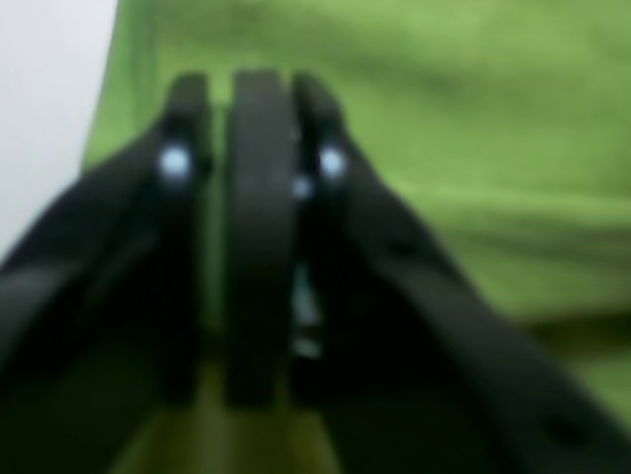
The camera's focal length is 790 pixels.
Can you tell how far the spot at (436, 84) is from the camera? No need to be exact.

16 cm

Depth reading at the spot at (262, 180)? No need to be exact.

10 cm

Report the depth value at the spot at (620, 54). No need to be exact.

16 cm

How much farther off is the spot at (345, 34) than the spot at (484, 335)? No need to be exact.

8 cm

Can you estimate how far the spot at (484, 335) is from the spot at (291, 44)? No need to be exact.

9 cm

